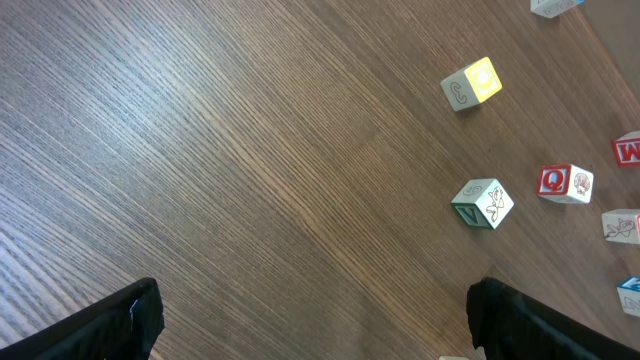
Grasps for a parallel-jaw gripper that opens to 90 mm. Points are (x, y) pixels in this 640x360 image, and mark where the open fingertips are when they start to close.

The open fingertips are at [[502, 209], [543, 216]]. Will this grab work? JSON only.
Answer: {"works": false, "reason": "misses"}

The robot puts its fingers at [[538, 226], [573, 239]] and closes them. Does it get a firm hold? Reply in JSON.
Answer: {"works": false, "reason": "misses"}

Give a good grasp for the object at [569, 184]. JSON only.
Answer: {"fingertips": [[545, 215], [564, 157]]}

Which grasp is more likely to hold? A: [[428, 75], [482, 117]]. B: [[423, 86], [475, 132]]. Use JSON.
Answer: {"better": "A", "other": "slips"}

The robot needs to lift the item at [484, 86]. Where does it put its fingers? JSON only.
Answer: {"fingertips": [[461, 60], [469, 119]]}

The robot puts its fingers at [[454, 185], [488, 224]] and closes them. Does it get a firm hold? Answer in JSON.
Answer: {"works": true}

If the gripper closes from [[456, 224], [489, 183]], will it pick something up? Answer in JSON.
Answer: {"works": true}

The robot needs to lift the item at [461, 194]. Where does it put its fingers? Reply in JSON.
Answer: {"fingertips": [[455, 170], [491, 234]]}

